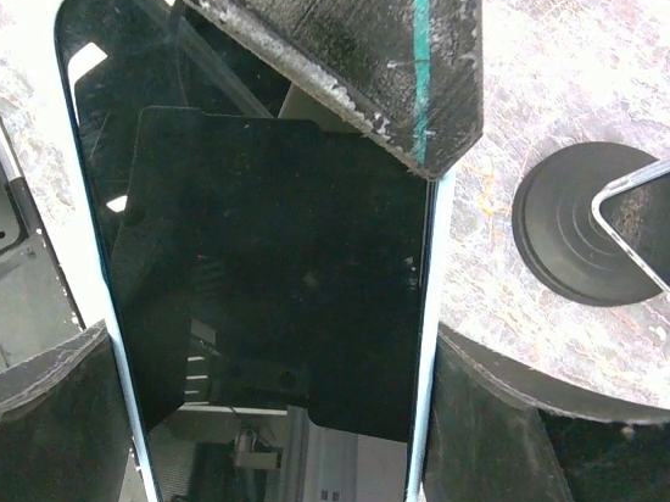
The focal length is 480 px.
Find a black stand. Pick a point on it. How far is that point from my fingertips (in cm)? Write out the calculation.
Where the fingertips would meet: pixel (272, 312), depth: about 14.9 cm
Black stand: pixel (563, 245), depth: about 30.8 cm
Ahead = object depth - fingertip depth = 30.8 - 14.9 = 15.9 cm
Right of the fingertips: about 18.8 cm
Down from the fingertips: about -2.1 cm
Total distance = sqrt(ahead^2 + right^2 + down^2) = sqrt(15.9^2 + 18.8^2 + (-2.1)^2) = 24.7 cm
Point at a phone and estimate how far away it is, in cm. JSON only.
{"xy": [630, 207], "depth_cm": 20.8}
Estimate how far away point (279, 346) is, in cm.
10.8
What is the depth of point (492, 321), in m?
0.321
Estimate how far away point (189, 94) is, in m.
0.090
